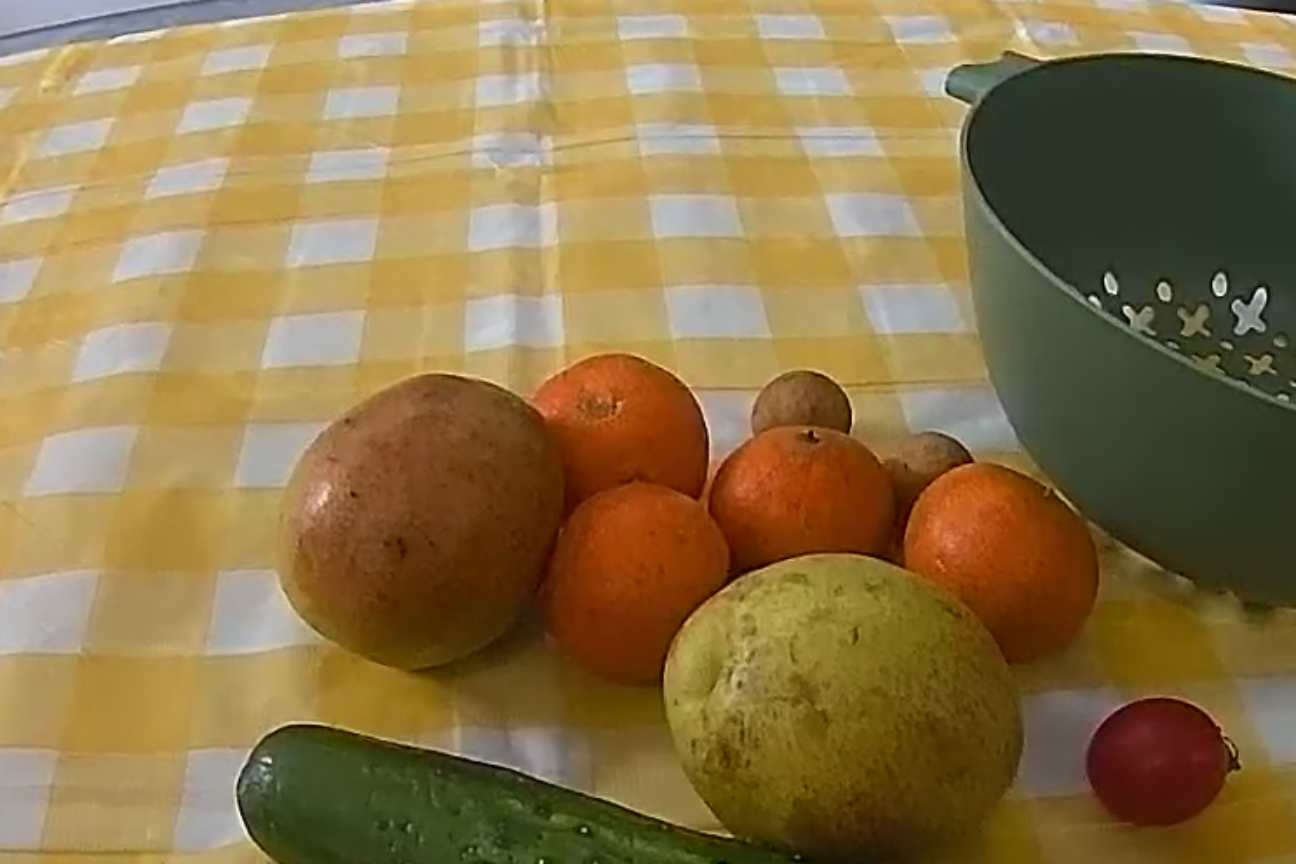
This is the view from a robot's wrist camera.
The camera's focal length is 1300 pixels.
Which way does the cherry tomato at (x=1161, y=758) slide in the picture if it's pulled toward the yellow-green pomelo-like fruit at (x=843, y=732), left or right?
left

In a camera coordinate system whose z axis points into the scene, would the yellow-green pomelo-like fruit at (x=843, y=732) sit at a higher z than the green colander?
no

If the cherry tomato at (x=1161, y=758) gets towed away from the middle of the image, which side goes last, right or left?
left

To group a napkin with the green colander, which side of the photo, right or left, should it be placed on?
right

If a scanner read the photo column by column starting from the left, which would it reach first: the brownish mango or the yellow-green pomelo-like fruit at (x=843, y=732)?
the brownish mango

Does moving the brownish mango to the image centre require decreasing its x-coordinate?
no

